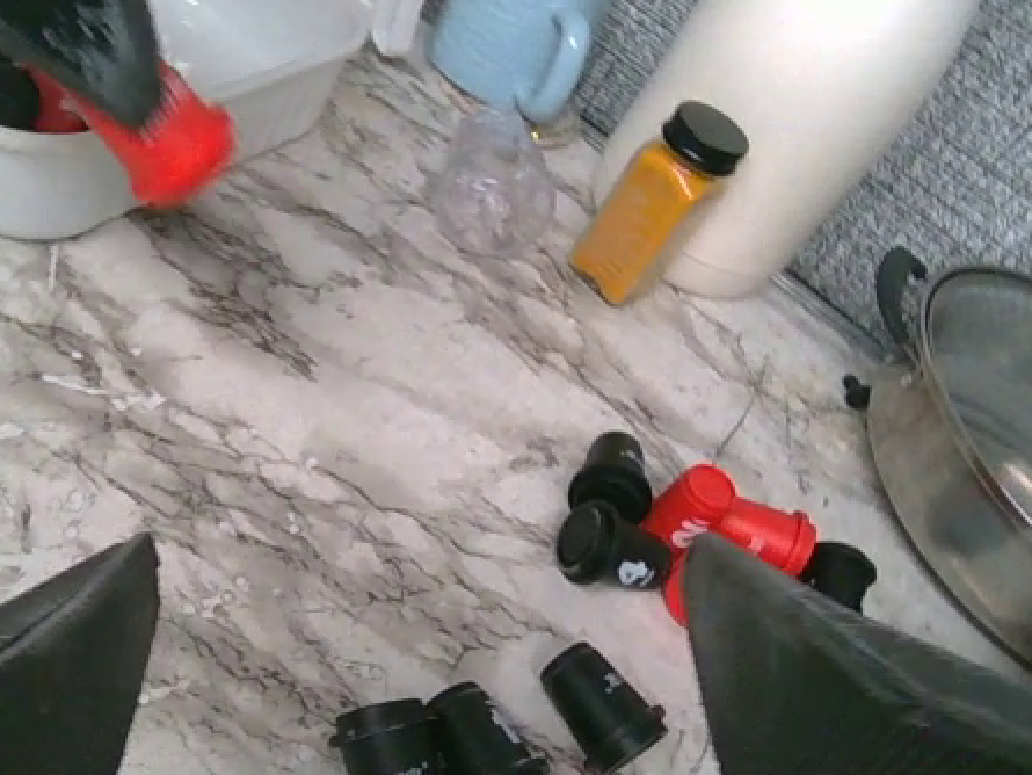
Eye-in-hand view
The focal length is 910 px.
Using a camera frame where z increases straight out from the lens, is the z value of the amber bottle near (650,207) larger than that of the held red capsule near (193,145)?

yes

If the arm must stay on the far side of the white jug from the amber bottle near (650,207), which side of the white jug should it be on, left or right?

right

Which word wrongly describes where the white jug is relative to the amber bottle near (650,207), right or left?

left

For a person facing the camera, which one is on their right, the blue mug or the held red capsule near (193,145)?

the held red capsule

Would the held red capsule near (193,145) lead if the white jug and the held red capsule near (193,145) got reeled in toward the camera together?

yes

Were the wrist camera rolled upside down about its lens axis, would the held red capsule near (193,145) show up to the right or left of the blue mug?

right

